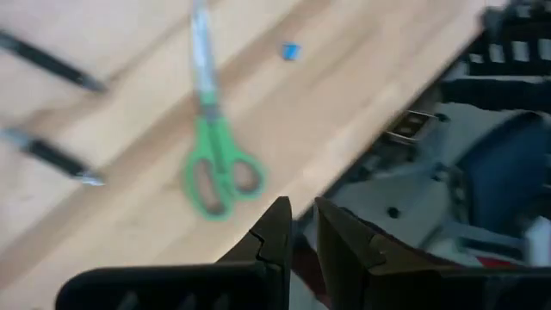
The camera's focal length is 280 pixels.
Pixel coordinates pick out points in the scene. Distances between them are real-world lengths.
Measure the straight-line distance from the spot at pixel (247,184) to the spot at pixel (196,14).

About 6.4 inches

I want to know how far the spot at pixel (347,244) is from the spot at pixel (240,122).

About 8.4 inches

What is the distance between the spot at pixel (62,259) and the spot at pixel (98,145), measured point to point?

About 4.0 inches

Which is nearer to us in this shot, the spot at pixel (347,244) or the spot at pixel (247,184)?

The spot at pixel (347,244)

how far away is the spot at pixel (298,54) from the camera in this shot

About 11.0 inches

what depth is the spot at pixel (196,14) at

About 9.0 inches

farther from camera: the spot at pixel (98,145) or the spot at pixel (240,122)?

The spot at pixel (240,122)

